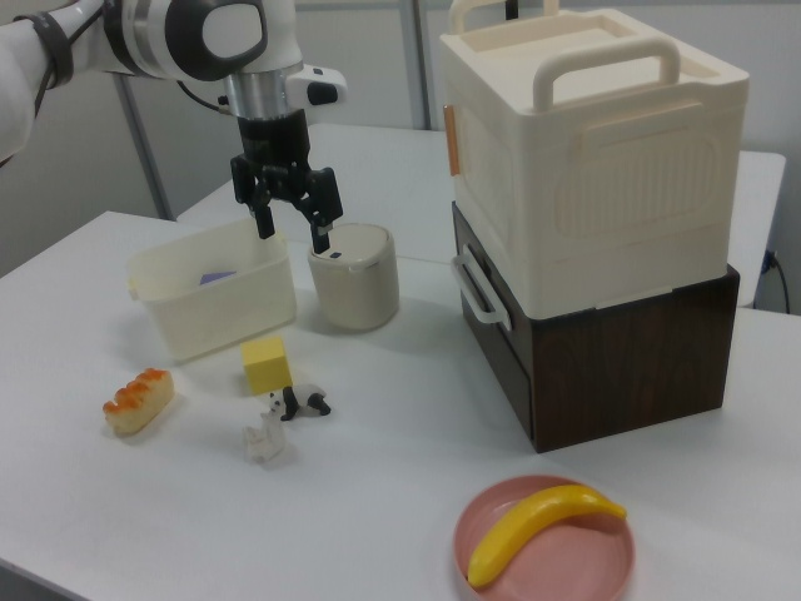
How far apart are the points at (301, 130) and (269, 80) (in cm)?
7.1
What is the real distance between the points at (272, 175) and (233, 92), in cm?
11.1
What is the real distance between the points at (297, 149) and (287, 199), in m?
0.066
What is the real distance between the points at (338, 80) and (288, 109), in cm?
6.2
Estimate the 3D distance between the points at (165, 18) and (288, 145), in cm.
19.5
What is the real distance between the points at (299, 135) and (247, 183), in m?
0.119
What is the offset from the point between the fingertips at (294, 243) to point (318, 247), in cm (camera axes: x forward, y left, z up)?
-3.7, -3.3, -0.7
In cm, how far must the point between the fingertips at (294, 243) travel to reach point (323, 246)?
5.7
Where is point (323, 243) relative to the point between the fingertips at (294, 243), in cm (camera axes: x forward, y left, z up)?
-4.2, -3.9, -0.3
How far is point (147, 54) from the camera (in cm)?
71.2
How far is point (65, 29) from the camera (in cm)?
70.9
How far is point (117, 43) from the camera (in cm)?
72.8
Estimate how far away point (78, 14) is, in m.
0.723
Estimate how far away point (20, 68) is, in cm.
57.9
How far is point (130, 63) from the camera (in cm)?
74.1
